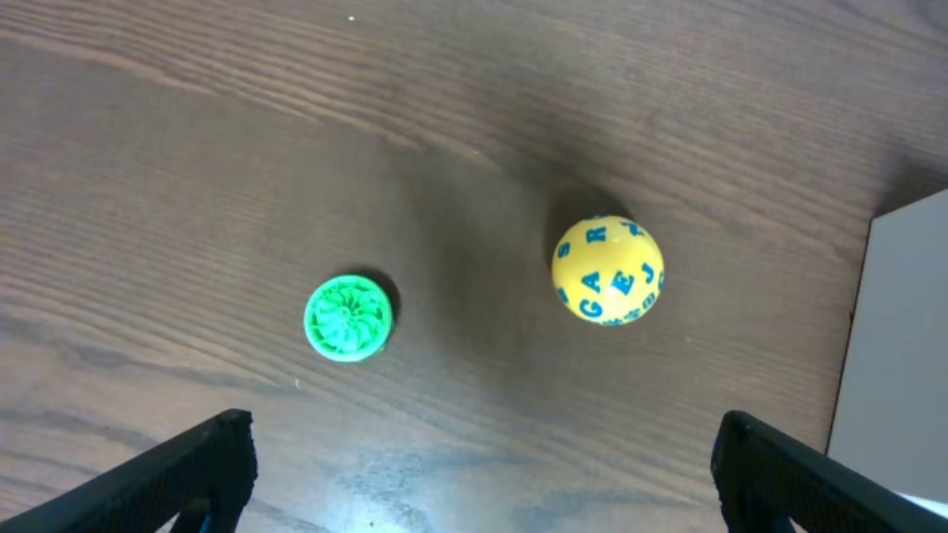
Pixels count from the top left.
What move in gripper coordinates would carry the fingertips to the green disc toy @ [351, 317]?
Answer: left: 7.5 centimetres / down: 8.1 centimetres / forward: 17.4 centimetres
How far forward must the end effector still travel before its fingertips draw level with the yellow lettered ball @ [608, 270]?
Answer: about 16.3 centimetres
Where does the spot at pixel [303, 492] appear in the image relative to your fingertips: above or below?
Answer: below
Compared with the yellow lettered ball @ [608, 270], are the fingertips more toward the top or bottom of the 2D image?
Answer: bottom
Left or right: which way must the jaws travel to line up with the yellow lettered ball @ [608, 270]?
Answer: right
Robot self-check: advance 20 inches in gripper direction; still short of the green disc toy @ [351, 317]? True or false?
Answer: false
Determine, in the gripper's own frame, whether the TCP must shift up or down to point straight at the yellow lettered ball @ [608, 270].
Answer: down
